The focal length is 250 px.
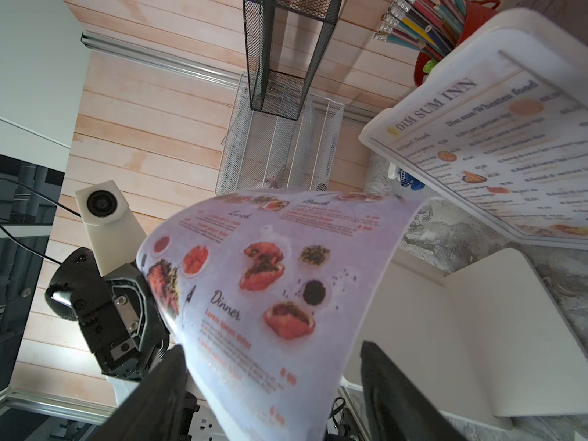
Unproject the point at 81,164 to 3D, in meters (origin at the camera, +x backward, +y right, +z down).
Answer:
(-0.748, -0.691, -0.171)

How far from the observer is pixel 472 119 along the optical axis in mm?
176

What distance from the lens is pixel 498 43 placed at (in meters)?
0.125

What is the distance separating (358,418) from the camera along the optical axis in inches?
21.74

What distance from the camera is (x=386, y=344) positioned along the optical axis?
0.265m

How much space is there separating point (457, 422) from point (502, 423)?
0.231 ft

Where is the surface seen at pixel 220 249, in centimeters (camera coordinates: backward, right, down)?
(-11.8, -3.6, 1.3)

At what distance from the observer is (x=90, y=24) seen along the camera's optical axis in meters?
0.676

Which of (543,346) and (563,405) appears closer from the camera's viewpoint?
(563,405)

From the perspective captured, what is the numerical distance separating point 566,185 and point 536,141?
1.95 inches

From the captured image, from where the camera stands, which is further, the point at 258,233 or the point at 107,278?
the point at 107,278

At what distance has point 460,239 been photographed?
38.8cm

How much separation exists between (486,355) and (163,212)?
82.6 centimetres

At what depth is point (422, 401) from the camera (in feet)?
0.224

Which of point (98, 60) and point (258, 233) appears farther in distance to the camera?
point (98, 60)

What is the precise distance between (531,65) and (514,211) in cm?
16.7

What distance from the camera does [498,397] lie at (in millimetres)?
294
